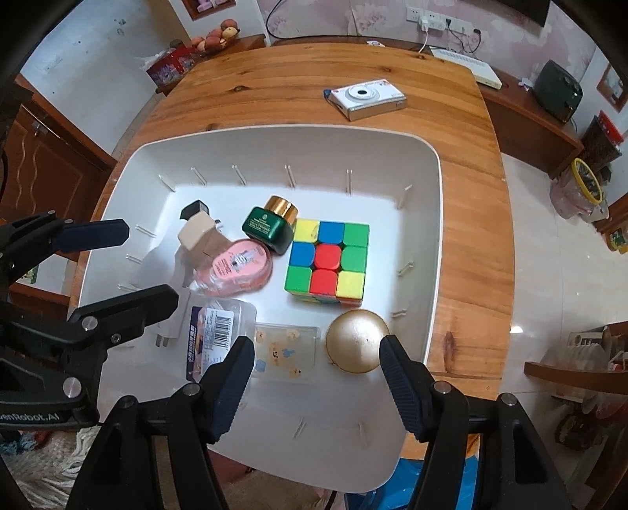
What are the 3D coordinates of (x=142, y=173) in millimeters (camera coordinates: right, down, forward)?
(-203, -120, 207)

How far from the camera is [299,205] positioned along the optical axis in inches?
9.07

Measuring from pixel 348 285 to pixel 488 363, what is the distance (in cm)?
16.0

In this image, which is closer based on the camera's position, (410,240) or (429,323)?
(429,323)

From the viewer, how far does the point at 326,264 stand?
0.16 m

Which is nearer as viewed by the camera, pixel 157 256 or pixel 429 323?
pixel 429 323

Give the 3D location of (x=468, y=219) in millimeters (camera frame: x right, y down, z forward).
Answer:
(153, -59, 208)

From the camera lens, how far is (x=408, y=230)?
0.20m

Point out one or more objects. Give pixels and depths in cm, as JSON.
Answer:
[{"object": "pink case", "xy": [238, 269], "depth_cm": 20.7}, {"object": "white bin", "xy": [432, 204], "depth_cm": 14.1}, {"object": "beige charger", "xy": [198, 235], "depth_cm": 17.4}, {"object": "gold round tin", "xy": [355, 339], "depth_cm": 18.1}, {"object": "gold cap", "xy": [282, 208], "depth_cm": 20.0}]

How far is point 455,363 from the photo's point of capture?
180 millimetres

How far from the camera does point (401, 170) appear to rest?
17.2 cm

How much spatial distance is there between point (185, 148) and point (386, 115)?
0.790 ft

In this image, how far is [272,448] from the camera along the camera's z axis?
5.38 inches

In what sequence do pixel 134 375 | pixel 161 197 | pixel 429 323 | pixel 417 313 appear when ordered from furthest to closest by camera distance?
pixel 161 197
pixel 134 375
pixel 417 313
pixel 429 323

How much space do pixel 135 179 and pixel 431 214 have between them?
29.6cm

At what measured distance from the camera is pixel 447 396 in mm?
69

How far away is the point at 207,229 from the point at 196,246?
0.02m

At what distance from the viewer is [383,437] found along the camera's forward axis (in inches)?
5.34
